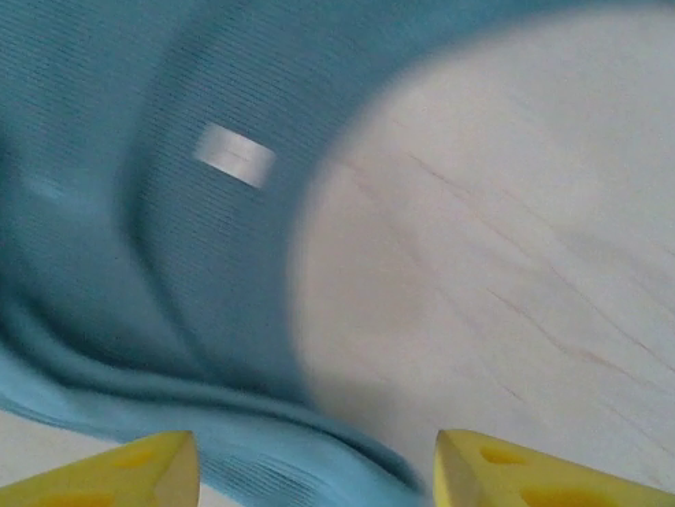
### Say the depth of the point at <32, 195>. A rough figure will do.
About 0.16 m from the camera.

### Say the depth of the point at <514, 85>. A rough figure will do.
About 0.16 m from the camera.

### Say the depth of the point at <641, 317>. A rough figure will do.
About 0.17 m from the camera.

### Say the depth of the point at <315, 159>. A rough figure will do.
About 0.16 m from the camera.

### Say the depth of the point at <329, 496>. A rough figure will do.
About 0.17 m from the camera.

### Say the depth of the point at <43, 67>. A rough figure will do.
About 0.15 m from the camera.

